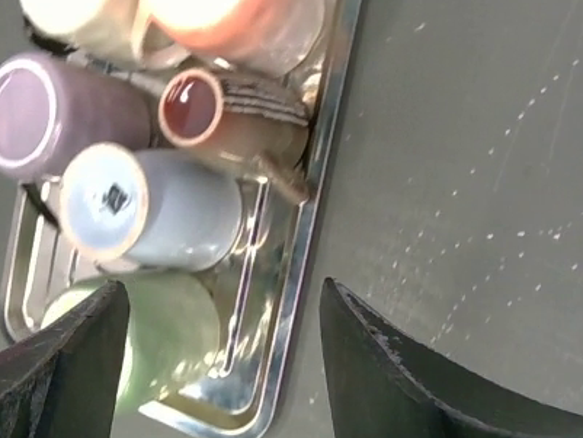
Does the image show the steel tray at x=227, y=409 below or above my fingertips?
below
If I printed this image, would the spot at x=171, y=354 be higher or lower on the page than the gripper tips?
lower
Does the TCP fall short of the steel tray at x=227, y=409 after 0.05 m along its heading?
yes
